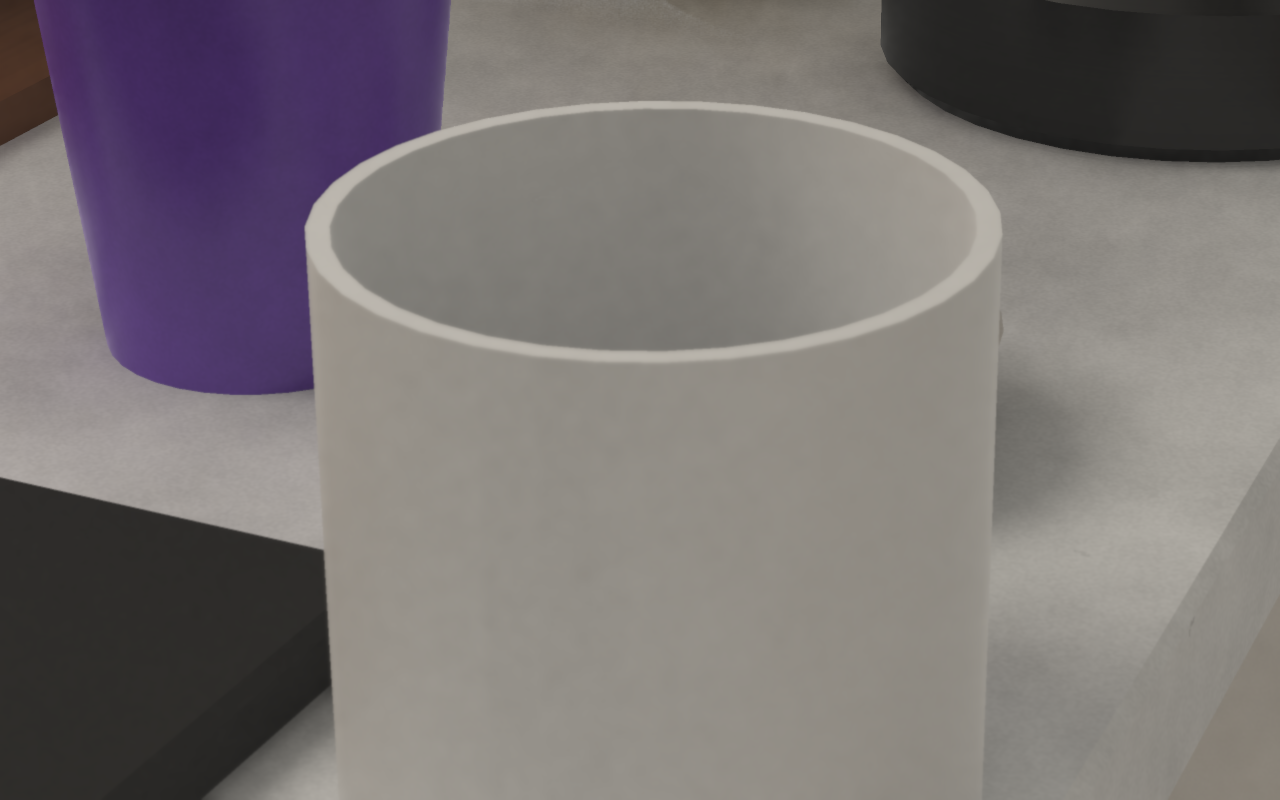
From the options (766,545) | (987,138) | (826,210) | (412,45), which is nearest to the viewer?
(766,545)

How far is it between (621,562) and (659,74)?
12.89 inches

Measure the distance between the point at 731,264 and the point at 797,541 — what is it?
3.05 inches

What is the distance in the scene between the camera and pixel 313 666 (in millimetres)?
454

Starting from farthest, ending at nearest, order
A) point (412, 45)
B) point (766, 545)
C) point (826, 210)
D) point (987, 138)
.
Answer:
point (987, 138) > point (412, 45) > point (826, 210) > point (766, 545)

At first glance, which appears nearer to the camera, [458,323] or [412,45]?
[458,323]

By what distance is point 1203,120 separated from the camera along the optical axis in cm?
63.6

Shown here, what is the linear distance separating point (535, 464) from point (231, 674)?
0.280 feet

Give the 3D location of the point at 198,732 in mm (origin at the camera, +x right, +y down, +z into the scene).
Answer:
(-57, 43, 431)

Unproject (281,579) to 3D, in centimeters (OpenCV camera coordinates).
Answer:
(-5.0, 2.5, 46.7)

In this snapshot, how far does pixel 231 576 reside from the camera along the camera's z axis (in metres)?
0.468

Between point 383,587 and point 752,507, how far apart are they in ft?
0.161

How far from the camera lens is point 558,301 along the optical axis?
45.1 centimetres

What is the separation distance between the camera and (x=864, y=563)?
0.387 m

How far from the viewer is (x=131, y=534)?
1.575 feet

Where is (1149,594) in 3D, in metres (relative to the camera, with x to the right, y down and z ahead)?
(0.074, 0.028, 0.485)

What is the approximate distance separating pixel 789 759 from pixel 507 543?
1.71 inches

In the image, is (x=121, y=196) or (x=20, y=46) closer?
(x=121, y=196)

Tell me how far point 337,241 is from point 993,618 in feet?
0.402

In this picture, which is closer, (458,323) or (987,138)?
(458,323)

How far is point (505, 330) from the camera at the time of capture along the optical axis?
44.9 centimetres

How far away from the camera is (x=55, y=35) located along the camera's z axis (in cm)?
53.4

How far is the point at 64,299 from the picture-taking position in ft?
1.934
